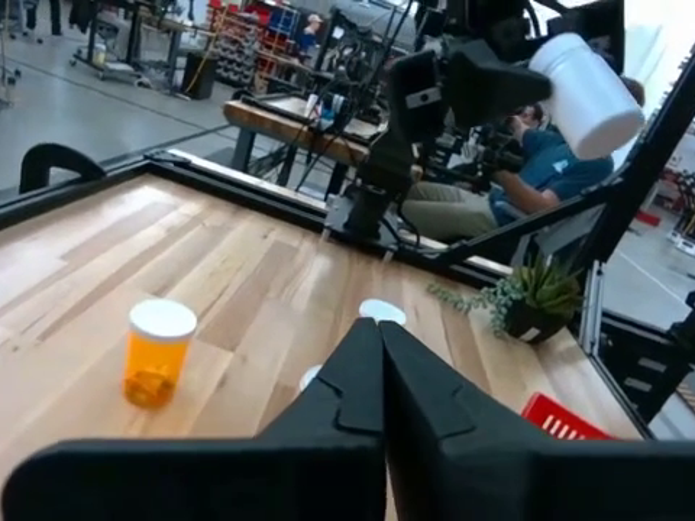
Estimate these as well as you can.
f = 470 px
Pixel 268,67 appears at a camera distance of 178.9 inches.
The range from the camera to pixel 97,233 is 21.4 inches.
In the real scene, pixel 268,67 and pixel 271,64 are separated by 1.5 inches, point to point.
